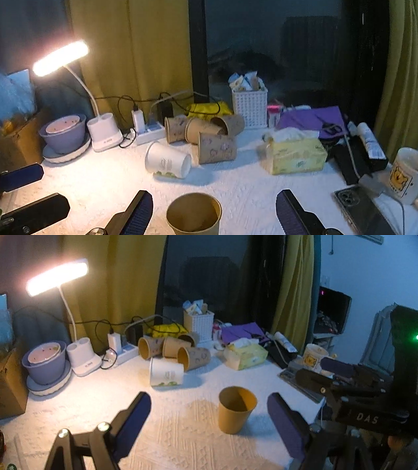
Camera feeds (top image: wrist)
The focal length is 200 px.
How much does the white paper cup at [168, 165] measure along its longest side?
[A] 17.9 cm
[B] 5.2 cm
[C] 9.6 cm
C
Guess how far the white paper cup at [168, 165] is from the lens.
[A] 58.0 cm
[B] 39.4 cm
B
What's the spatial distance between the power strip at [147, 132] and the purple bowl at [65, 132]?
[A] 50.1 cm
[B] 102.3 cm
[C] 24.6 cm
C
